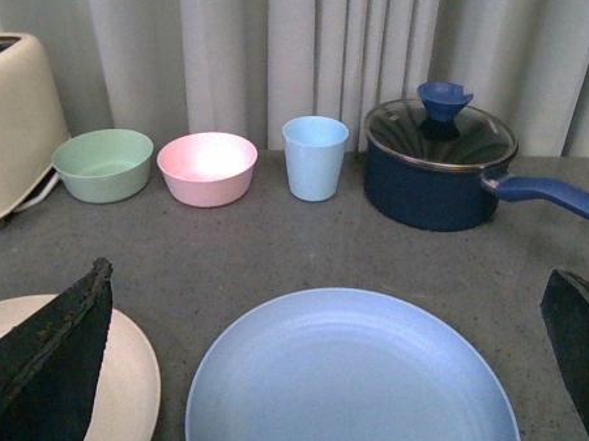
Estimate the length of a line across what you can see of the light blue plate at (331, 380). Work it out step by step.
Real size ~ 21.8 cm
Edge pixels: (193, 381), (498, 381)
Apparent size = 498 - 193 = 305 px
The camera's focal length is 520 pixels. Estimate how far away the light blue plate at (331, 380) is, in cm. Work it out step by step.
Distance from the camera = focal length * real size / apparent size = 520 * 21.8 / 305 = 37.2 cm
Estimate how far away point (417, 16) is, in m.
0.61
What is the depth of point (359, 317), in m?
0.44
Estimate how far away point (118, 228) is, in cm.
56.6
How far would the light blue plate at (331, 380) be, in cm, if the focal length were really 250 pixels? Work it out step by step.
Distance from the camera = focal length * real size / apparent size = 250 * 21.8 / 305 = 17.9 cm
